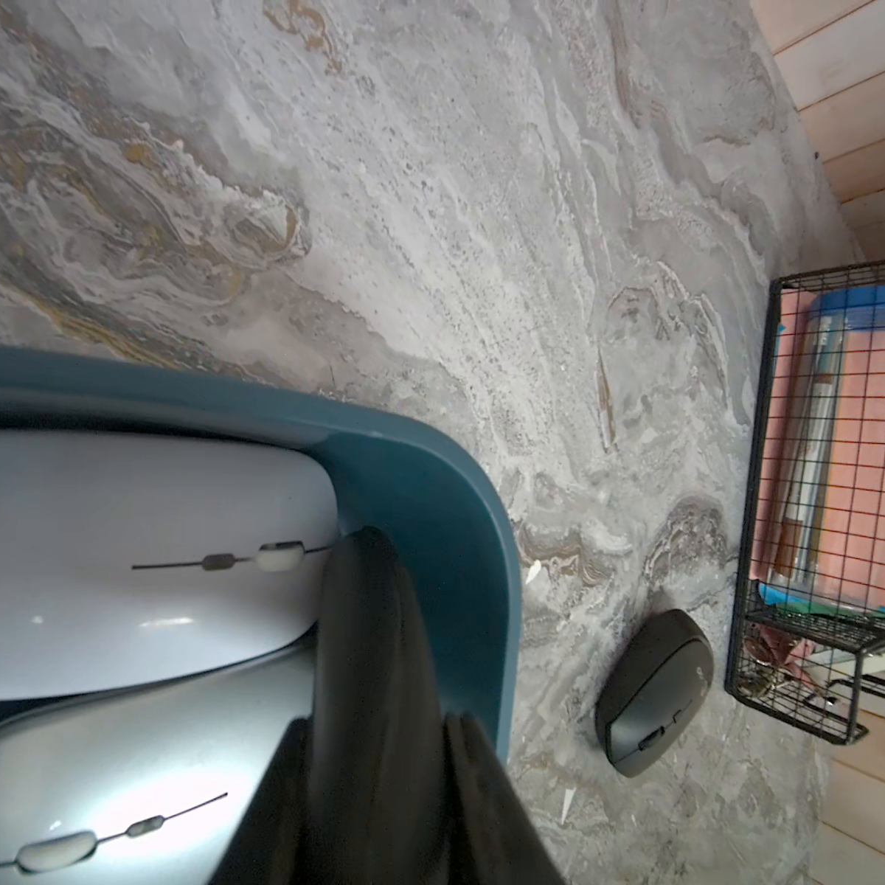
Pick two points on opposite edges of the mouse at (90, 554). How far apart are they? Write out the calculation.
Physical span ≈ 5.7 cm
Opposite edges: (90, 432), (90, 692)
Span in pixels = 692 - 432 = 260 px
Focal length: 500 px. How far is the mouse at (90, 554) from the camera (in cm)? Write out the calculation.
Distance = focal length × physical span / span in pixels = 500 × 5.7 / 260 = 11.0 cm
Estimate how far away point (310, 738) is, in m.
0.078
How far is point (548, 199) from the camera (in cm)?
22.7
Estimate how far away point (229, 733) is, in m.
0.134
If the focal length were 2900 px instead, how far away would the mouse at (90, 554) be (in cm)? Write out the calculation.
Distance = focal length × physical span / span in pixels = 2900 × 5.7 / 260 = 63.6 cm
